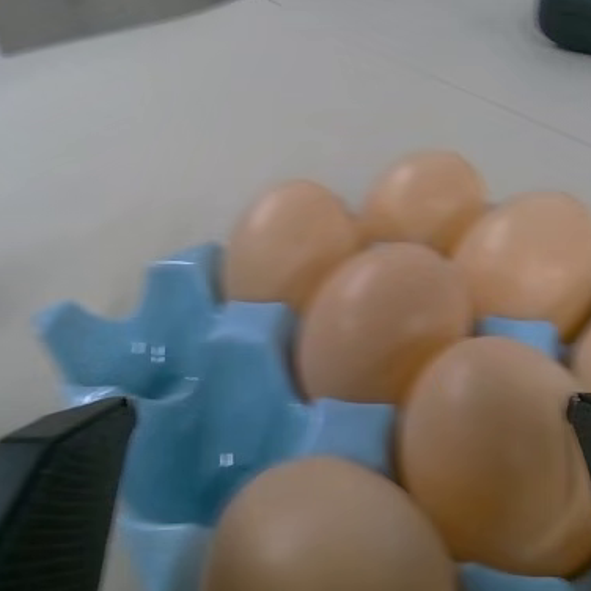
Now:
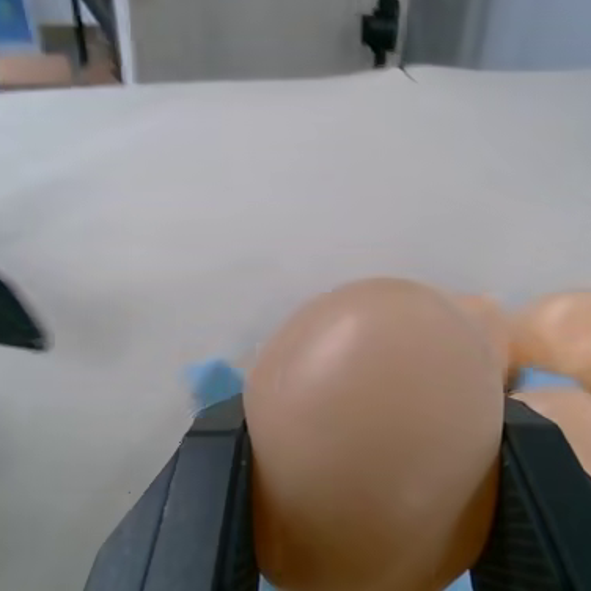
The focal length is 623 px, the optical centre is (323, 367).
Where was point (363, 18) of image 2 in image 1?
out of view
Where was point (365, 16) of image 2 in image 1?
out of view
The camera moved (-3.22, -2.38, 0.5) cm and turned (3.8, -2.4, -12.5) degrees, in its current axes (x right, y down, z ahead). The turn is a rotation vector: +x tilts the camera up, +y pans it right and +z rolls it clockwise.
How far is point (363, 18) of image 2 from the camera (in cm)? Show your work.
In image 1: out of view, so can't triangulate
Depth ≈ 88.2 cm
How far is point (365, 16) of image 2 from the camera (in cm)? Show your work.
In image 1: out of view, so can't triangulate
Depth ≈ 87.9 cm
